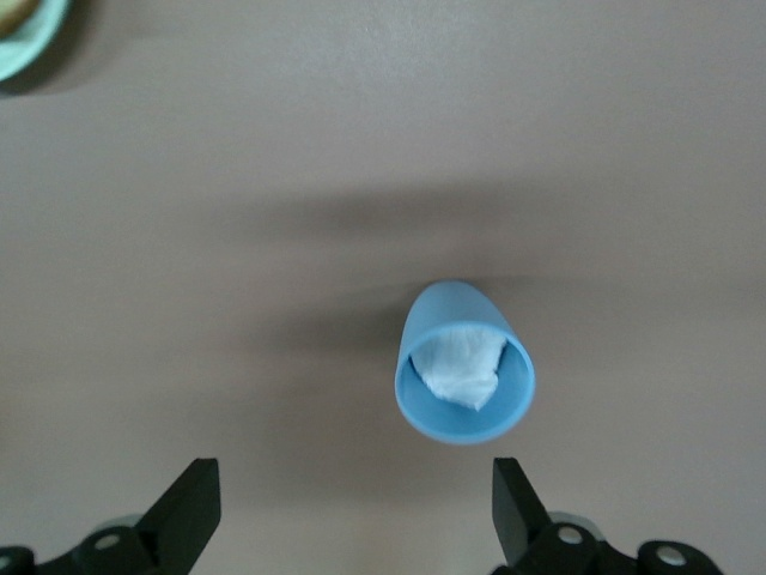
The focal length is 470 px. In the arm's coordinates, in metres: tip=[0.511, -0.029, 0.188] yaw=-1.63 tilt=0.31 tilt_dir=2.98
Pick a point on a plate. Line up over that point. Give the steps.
Plate: at (22, 47)
Spot straight below the gripper: (379, 273)
Gap right in the picture ~ -0.216 m
Gap up in the picture ~ 0.155 m
Picture right, in the arm's axes = (cos(yaw), sin(yaw)) = (cos(-1.63), sin(-1.63)) = (-0.059, -0.998)
Picture up, in the arm's axes = (-sin(yaw), cos(yaw)) = (0.998, -0.059)
Move = gap right * picture right + gap up * picture up = -0.216 * (-0.059, -0.998) + 0.155 * (0.998, -0.059) = (0.167, 0.206) m
Target = tip + move = (0.511, -0.029) + (0.167, 0.206) = (0.678, 0.177) m
Length of the move = sqrt(0.167**2 + 0.206**2) = 0.265 m
Lined up before the move (within 0.02 m)? 0.265 >= 0.02, so no
